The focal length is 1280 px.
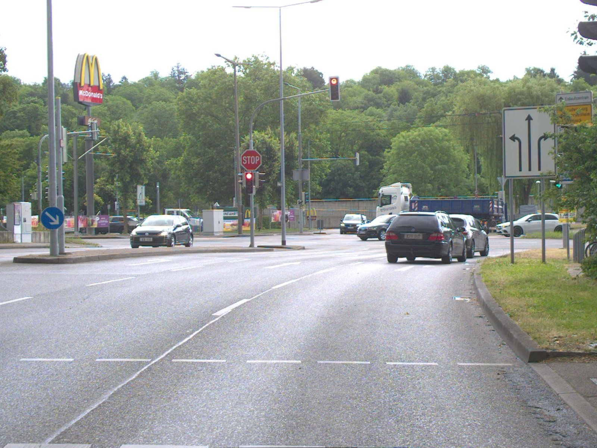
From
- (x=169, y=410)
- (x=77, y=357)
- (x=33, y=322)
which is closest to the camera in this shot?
(x=169, y=410)

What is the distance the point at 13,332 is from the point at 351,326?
157 inches

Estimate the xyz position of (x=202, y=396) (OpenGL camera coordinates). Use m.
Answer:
(-0.74, -1.33, -9.93)

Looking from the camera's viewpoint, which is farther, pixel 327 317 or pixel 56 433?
pixel 327 317

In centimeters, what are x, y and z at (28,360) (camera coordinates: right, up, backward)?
(-253, -127, -1202)

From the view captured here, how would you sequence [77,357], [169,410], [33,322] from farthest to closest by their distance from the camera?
[33,322]
[77,357]
[169,410]

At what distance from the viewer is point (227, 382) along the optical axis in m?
10.7

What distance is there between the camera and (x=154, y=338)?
549 inches

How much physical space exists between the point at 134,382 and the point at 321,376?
5.41 feet

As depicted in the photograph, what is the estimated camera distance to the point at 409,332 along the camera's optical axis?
15.0m

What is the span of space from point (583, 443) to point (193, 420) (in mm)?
2628

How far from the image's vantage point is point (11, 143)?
57.1m

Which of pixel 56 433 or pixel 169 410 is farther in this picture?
pixel 169 410

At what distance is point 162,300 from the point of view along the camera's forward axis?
19.3m

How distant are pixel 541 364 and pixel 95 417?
4.61 metres

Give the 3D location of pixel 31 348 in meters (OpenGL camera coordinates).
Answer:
(-2.68, -1.24, -12.86)

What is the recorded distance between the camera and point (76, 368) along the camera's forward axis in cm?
1135

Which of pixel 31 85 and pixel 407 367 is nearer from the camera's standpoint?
pixel 407 367

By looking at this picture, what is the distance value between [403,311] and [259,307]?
6.67 ft

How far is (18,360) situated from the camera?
12.0 meters

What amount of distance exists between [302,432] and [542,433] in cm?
160

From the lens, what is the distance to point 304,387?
34.3 ft

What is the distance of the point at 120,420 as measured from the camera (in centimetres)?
891
